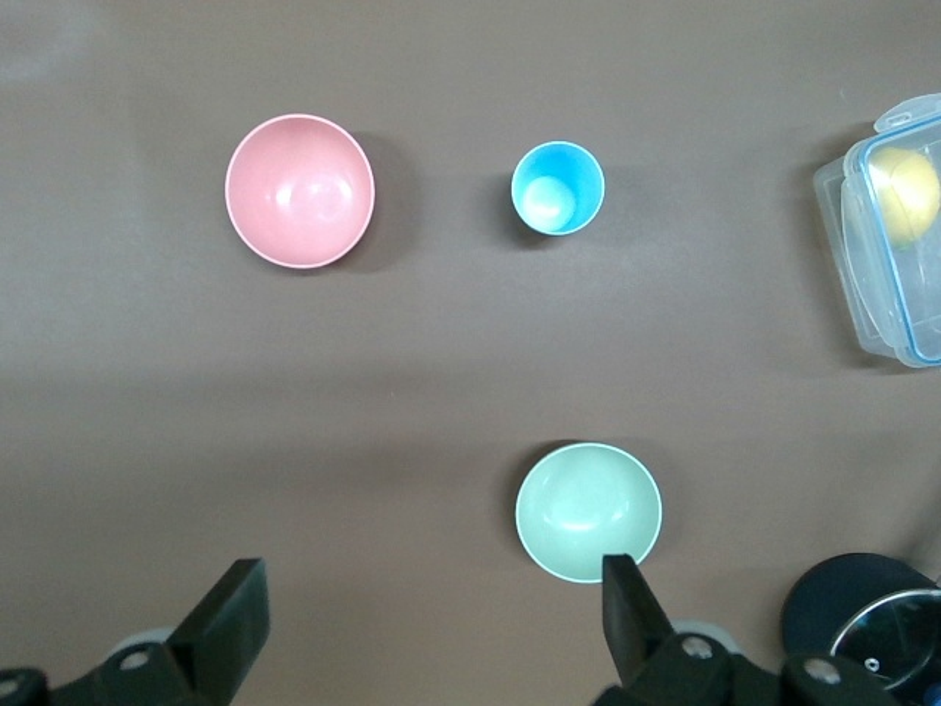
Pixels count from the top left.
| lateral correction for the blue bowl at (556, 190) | right |
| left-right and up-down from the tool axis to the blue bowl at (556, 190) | right by 93mm; up by 172mm |
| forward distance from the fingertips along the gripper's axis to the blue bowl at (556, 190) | 400mm |
